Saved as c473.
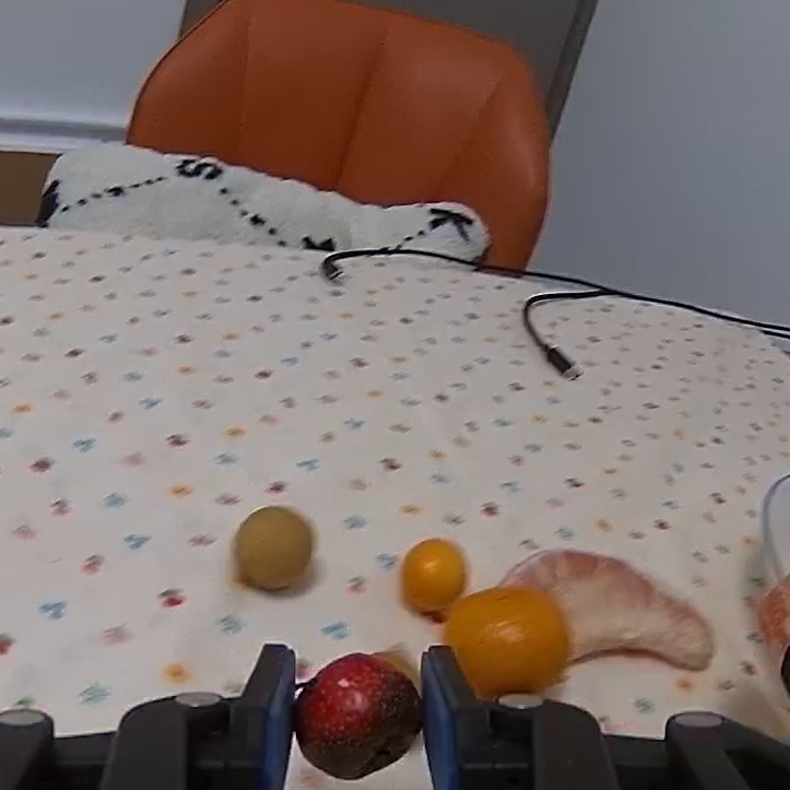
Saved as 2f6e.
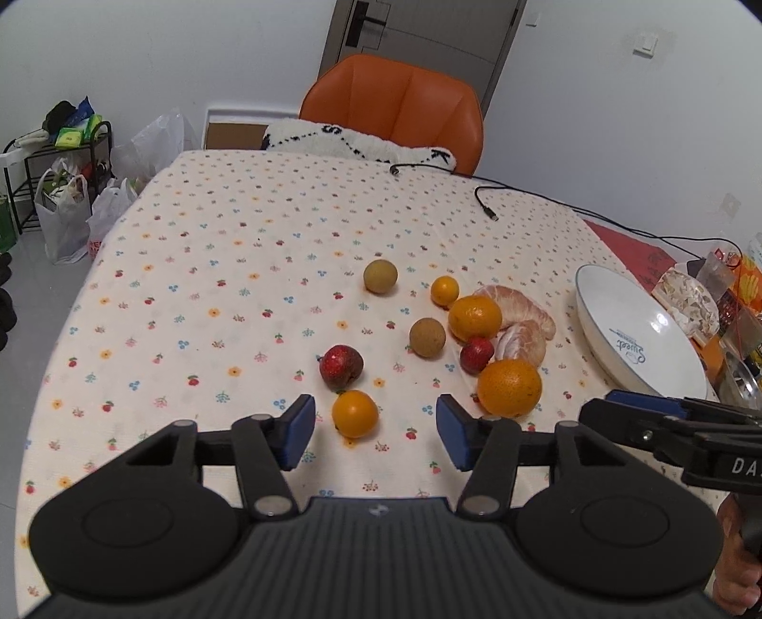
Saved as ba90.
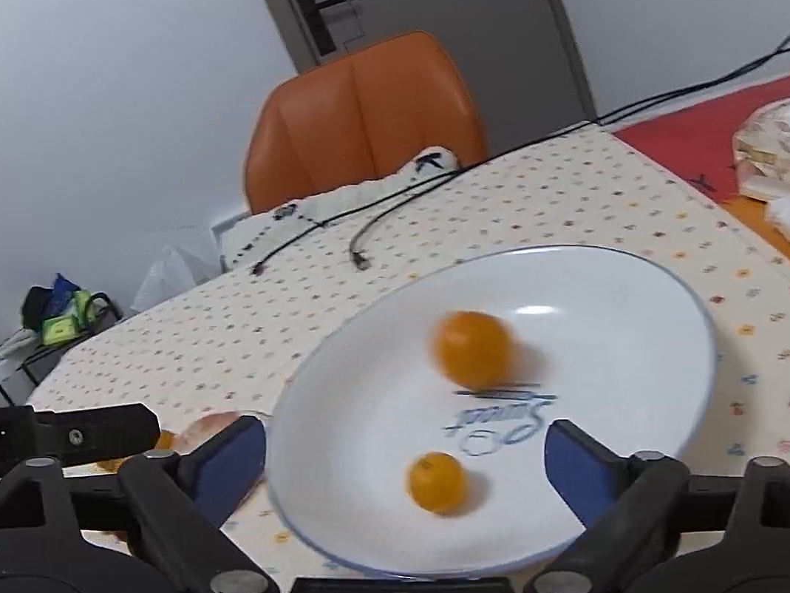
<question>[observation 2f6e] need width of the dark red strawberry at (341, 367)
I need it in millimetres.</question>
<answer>25</answer>
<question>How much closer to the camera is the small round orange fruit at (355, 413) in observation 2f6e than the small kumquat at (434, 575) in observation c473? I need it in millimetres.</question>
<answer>87</answer>
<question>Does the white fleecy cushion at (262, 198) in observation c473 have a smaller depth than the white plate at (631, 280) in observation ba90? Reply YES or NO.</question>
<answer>NO</answer>
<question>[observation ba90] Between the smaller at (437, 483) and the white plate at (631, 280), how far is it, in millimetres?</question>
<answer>137</answer>
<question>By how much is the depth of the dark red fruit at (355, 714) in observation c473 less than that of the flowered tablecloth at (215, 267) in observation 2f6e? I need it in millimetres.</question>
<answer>121</answer>
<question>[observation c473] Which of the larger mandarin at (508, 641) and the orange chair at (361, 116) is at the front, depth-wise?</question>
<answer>larger mandarin</answer>
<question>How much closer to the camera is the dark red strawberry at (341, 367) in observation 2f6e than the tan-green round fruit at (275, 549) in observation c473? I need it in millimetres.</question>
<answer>59</answer>
